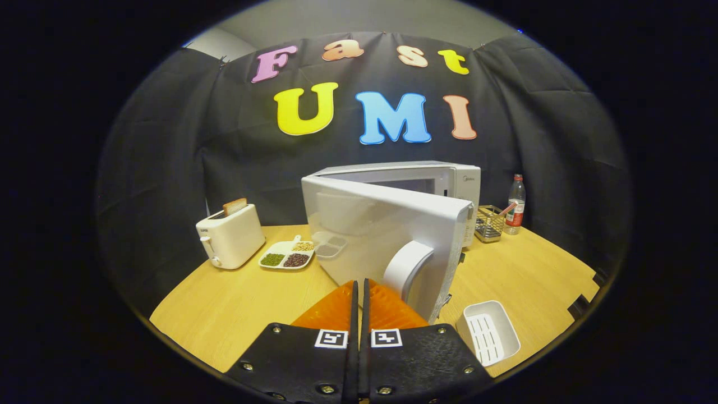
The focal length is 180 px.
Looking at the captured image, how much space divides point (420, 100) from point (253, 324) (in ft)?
3.606

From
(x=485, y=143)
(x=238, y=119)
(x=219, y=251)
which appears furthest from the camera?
(x=485, y=143)

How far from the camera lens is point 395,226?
155 millimetres

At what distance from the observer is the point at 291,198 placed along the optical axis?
776mm

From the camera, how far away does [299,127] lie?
71.4 cm

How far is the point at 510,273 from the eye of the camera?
29.0 centimetres

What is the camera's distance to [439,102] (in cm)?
72.1

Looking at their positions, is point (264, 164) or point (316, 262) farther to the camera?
point (264, 164)

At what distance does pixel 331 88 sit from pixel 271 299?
0.948 meters

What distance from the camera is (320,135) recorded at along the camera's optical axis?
2.421 ft

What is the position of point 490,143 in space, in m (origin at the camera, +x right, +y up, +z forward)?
(0.682, 0.406, 0.754)

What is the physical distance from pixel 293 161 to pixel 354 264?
0.680 m

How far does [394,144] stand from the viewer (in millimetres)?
778

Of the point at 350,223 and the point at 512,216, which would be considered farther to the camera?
the point at 512,216

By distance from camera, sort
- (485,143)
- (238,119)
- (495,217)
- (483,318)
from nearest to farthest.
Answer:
(483,318) < (495,217) < (238,119) < (485,143)

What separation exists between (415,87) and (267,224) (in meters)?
1.068

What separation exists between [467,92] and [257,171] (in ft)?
3.936

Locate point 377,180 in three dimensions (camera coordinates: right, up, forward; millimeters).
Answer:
(28, 66, 365)

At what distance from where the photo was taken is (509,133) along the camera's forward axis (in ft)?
2.260

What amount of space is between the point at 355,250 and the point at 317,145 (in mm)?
679

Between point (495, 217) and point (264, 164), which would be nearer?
point (495, 217)

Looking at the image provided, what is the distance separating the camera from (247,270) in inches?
15.64

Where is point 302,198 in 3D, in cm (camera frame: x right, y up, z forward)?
(-27.2, 5.5, 78.4)
